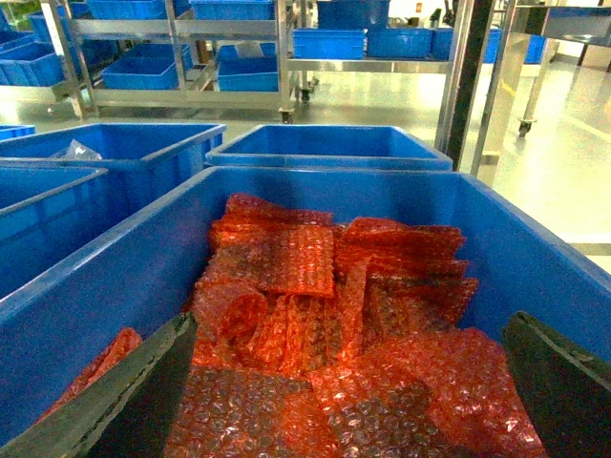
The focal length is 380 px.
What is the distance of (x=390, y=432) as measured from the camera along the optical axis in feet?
0.695

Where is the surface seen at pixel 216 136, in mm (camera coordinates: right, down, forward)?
(-224, -239, 907)

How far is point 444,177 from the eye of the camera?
507mm

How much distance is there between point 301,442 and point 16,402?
0.151m

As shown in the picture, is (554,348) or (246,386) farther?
(246,386)

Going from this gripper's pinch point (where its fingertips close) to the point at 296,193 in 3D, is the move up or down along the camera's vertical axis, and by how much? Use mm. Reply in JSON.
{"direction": "up", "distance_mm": 83}

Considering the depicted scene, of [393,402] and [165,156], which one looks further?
[165,156]

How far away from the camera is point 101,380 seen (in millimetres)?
72

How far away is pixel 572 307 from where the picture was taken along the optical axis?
0.847ft

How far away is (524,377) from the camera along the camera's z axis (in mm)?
92

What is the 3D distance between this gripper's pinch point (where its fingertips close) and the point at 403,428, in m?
0.147

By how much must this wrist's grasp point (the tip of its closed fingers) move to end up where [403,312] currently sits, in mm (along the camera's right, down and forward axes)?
(83, 52, 279)

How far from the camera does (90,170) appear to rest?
0.519m

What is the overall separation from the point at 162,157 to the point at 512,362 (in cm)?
61.1

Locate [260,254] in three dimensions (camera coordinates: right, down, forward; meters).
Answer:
(-0.056, 0.018, 0.422)

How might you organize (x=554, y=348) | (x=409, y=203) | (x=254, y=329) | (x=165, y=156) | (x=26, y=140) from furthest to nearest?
(x=26, y=140)
(x=165, y=156)
(x=409, y=203)
(x=254, y=329)
(x=554, y=348)

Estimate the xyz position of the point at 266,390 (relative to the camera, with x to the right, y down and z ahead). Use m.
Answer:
(-0.027, 0.095, 0.238)

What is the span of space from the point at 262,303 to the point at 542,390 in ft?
0.850

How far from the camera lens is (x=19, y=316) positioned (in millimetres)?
201

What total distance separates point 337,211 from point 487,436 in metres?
0.356

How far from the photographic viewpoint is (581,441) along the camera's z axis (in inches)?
3.02

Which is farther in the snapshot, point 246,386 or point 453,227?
point 453,227

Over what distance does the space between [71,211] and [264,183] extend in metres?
0.235

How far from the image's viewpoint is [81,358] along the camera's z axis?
9.66 inches

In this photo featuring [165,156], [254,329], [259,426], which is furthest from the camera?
[165,156]

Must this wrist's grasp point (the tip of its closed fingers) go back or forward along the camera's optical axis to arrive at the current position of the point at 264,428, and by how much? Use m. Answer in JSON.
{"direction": "forward", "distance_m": 0.111}

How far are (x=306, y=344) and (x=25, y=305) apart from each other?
0.189 meters
